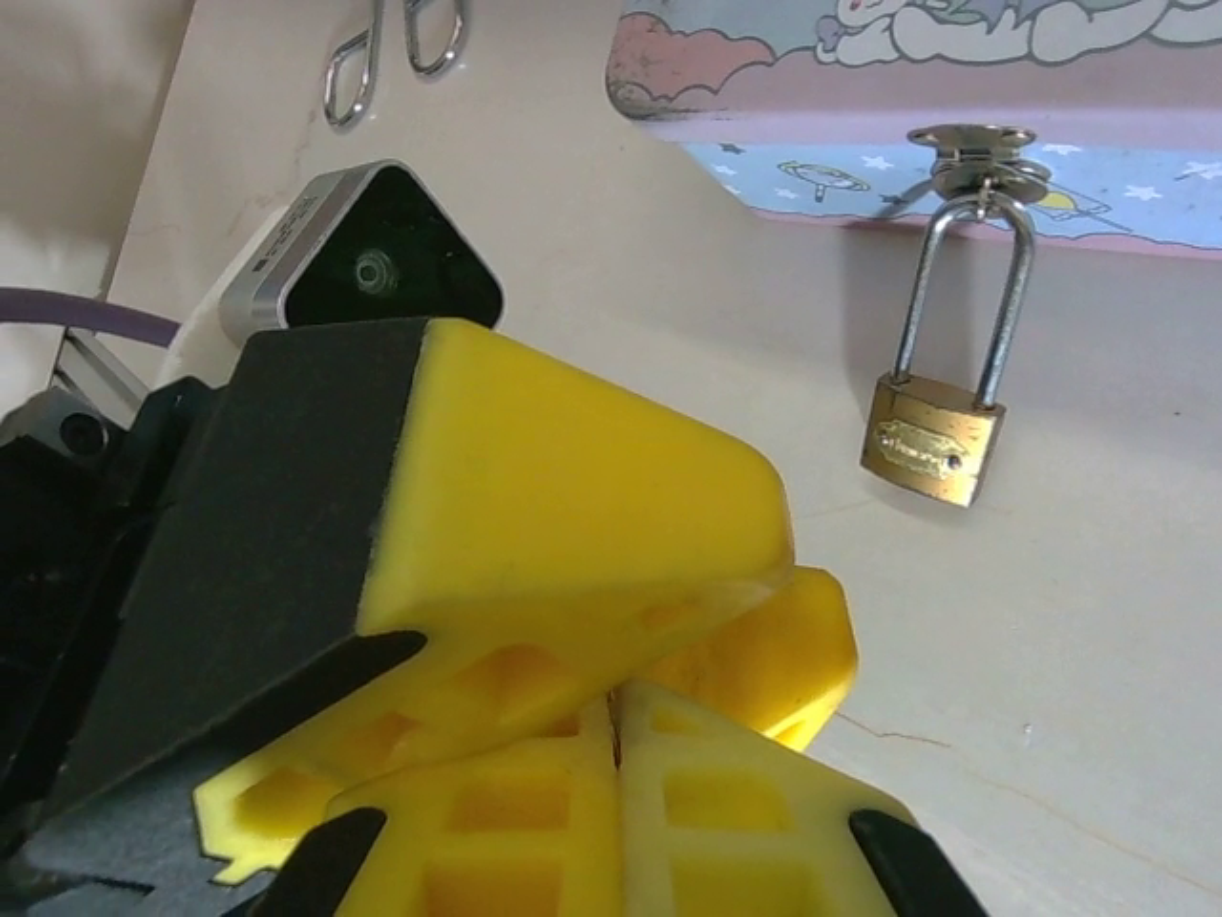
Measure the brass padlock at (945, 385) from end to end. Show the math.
Real size: about 7.2 cm
Edge pixels: (912, 489), (1006, 196)
Apparent size = sqrt((1006 - 912)^2 + (489 - 196)^2) = 308 px
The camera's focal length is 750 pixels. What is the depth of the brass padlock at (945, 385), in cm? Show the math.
Depth = focal length * real size / apparent size = 750 * 7.2 / 308 = 17.5 cm
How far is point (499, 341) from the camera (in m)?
0.07
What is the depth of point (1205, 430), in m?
0.17
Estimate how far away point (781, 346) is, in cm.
22.8
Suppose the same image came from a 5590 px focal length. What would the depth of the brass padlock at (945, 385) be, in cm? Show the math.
Depth = focal length * real size / apparent size = 5590 * 7.2 / 308 = 130.7 cm
